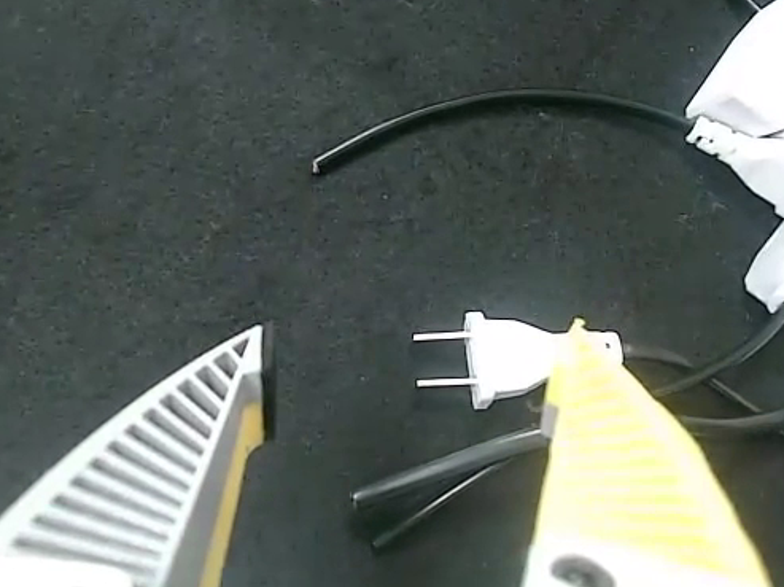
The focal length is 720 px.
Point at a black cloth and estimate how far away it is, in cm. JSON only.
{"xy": [89, 62], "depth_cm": 22.4}
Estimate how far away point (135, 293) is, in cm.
19.4
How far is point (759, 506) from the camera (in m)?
0.19
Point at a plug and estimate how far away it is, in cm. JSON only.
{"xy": [509, 355], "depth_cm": 18.5}
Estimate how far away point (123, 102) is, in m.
0.22
